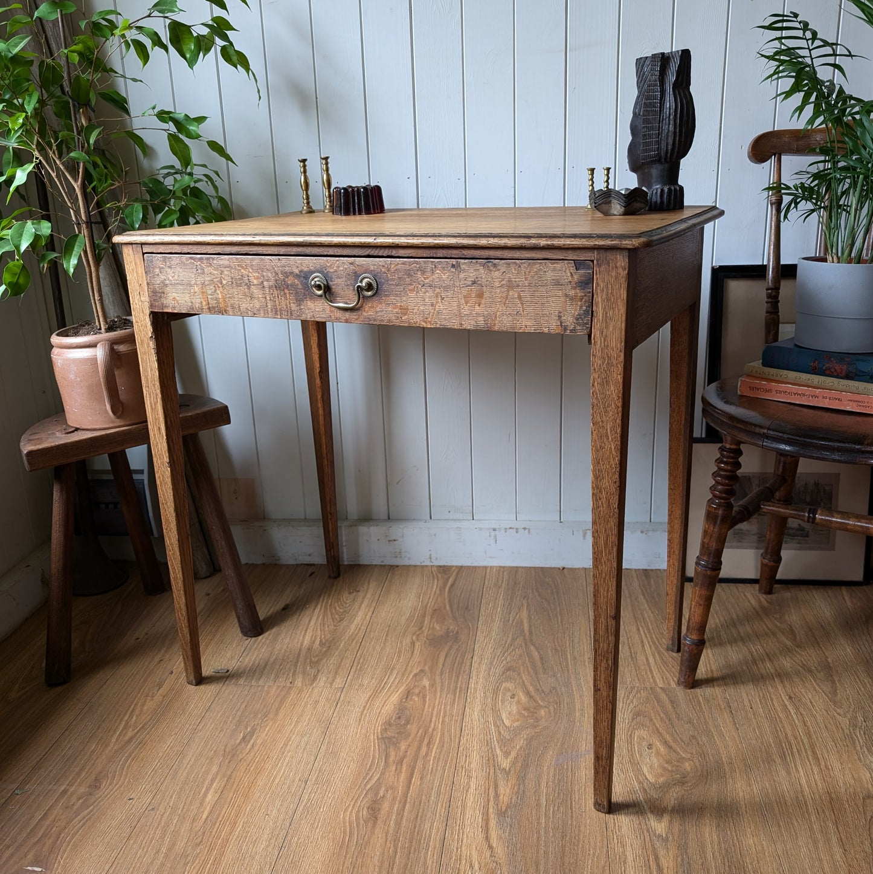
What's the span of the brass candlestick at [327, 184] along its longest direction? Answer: around 0.11 meters
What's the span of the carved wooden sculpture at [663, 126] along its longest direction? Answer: around 0.25 meters
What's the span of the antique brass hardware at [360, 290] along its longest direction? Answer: around 0.10 meters
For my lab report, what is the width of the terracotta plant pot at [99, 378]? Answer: around 0.19 meters
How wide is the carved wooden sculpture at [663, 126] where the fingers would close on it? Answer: around 0.10 meters
